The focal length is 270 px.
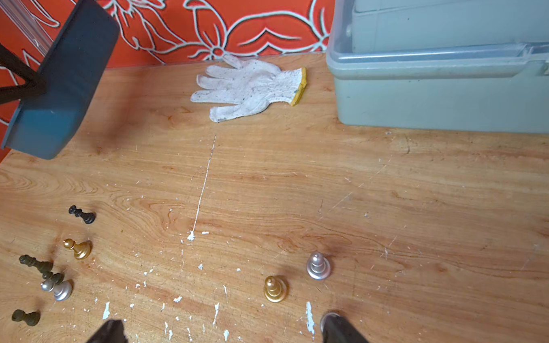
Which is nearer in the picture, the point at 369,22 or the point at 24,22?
the point at 369,22

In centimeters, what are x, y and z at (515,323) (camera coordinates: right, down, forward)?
(20.1, 12.2, 27.2)

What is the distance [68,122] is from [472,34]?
18.10 inches

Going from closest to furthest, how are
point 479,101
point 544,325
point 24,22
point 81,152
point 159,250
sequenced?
point 544,325 < point 479,101 < point 159,250 < point 81,152 < point 24,22

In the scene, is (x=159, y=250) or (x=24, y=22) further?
(x=24, y=22)

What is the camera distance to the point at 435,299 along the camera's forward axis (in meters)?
0.288

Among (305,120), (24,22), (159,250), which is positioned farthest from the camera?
(24,22)

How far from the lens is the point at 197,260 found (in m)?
0.339

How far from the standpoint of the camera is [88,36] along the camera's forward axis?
0.347 meters

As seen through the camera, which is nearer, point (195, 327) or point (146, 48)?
point (195, 327)

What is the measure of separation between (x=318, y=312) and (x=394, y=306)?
0.072m

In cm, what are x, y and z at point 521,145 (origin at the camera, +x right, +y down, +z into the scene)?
(27.0, -2.6, 36.2)

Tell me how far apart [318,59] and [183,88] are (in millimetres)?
272

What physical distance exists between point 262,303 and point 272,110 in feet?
0.933

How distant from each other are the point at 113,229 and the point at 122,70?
451 millimetres

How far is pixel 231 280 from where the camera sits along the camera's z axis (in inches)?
12.64

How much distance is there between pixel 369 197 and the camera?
1.164 feet

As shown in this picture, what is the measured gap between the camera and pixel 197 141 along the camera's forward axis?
0.460 metres

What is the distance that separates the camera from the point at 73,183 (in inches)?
18.20

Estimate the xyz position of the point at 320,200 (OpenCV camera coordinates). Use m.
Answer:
(0.055, 0.034, 0.362)

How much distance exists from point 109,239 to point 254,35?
0.449 meters

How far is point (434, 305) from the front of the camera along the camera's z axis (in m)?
0.285

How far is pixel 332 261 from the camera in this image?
31.9 cm
